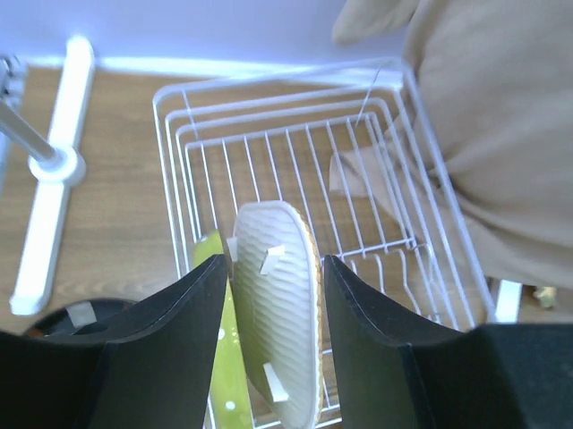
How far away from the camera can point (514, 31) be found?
261mm

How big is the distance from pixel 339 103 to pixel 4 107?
0.405 metres

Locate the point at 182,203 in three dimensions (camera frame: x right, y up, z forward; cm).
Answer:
(-14.4, 2.1, 47.2)

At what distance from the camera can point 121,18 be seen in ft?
1.497

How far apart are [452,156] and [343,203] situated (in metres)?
0.155

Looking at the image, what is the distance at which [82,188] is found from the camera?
0.462 m

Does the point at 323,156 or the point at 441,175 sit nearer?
the point at 441,175

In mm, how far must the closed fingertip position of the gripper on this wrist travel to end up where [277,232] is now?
139

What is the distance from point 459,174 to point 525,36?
0.166m

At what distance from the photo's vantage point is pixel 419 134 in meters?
0.434

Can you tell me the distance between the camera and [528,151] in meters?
0.291

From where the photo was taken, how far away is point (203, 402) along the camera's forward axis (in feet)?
0.359

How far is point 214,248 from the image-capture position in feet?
0.937

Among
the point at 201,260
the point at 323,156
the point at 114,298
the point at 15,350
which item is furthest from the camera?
the point at 323,156

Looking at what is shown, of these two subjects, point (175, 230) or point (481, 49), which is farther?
point (175, 230)

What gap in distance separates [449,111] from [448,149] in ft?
0.167

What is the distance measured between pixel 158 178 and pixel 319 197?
0.223 meters

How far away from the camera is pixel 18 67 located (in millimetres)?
509

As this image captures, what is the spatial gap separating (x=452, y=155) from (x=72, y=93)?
0.498 metres

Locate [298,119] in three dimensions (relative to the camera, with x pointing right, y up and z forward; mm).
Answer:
(14, 147, 518)

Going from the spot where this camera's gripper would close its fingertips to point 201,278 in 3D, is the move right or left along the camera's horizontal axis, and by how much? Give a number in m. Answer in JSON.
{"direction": "left", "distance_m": 0.022}

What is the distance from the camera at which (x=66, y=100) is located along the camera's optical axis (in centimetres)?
47.0

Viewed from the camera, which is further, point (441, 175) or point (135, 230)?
point (135, 230)

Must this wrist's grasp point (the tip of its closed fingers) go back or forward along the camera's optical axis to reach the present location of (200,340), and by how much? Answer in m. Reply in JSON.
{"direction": "back", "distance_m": 0.045}

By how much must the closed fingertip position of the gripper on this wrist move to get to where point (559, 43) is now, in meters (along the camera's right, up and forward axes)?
(0.190, 0.138, 0.087)

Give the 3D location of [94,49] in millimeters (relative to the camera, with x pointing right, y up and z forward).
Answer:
(-284, 247, 506)

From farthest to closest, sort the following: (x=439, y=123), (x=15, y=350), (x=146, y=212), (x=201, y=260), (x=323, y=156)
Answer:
(x=323, y=156)
(x=146, y=212)
(x=439, y=123)
(x=201, y=260)
(x=15, y=350)
